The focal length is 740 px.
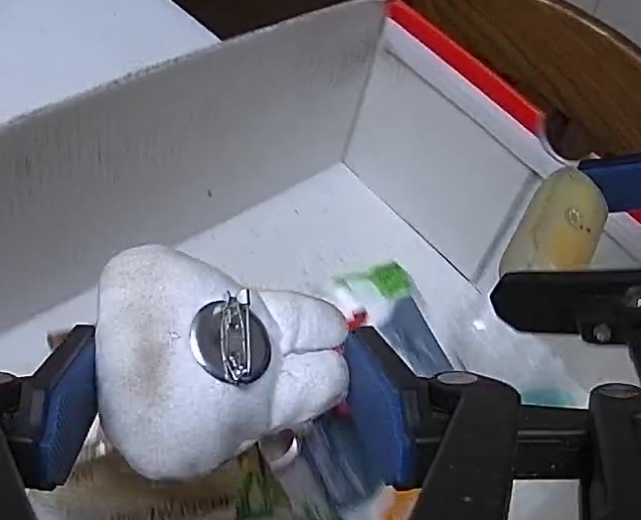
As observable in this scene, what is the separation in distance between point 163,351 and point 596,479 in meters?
0.083

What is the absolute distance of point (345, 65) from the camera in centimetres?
34.7

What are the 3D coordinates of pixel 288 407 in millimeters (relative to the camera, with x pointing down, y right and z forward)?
(29, -6, 147)

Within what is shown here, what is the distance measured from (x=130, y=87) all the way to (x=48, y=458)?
0.606ft

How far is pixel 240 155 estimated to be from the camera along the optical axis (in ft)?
1.112

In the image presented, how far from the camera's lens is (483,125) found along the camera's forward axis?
0.324 m

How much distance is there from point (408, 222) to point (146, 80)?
17.8cm

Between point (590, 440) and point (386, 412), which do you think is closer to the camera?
point (590, 440)

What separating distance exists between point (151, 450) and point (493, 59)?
1.698 ft

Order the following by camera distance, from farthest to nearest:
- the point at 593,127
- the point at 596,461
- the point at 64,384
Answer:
the point at 593,127, the point at 64,384, the point at 596,461

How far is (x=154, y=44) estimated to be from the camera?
0.449 metres

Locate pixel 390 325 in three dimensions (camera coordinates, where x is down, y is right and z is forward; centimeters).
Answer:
(2.6, 2.7, 29.3)

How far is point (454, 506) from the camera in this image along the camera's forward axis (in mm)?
75

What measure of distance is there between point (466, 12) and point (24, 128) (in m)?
0.428

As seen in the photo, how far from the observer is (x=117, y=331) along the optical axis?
0.141m

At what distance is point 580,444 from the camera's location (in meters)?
0.099

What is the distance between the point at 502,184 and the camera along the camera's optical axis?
0.332 metres

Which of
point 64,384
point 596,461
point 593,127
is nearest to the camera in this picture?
point 596,461

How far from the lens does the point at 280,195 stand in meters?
0.387

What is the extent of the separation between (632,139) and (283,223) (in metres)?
0.309

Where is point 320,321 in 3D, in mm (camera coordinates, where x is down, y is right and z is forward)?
(13, 0, 154)
